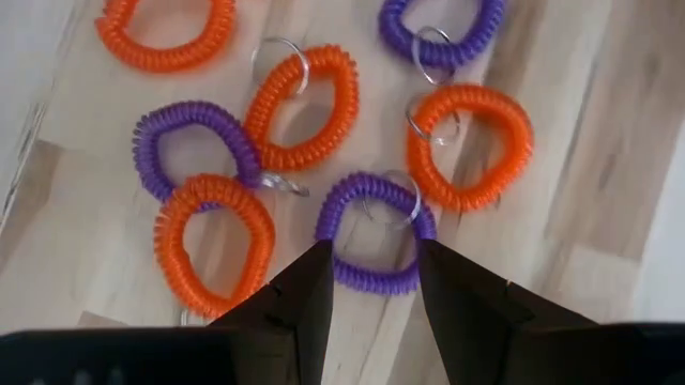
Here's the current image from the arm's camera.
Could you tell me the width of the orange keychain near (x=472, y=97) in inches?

2.1 inches

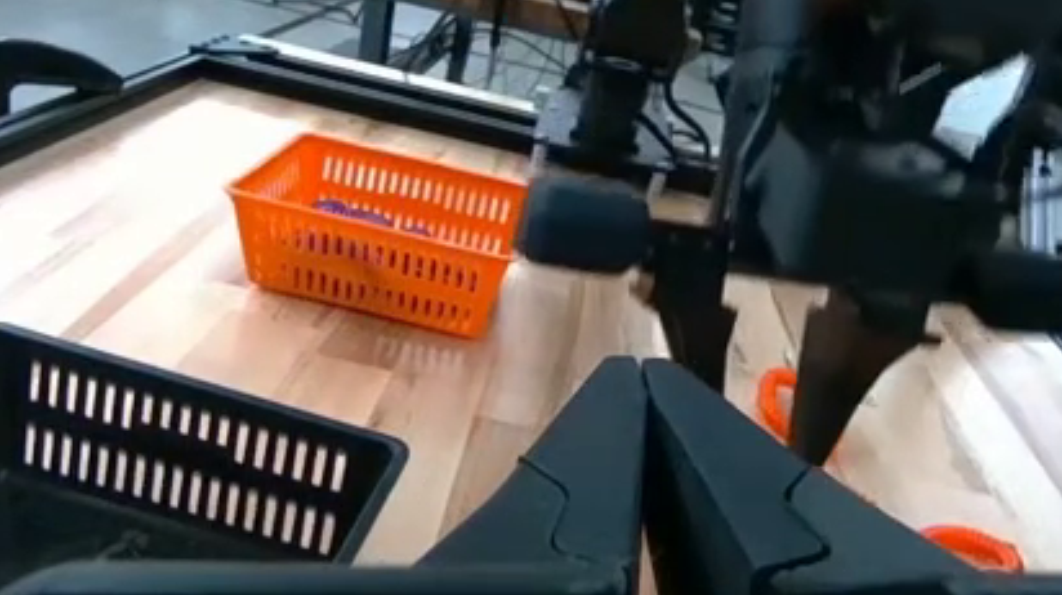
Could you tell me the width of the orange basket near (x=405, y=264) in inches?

5.5 inches

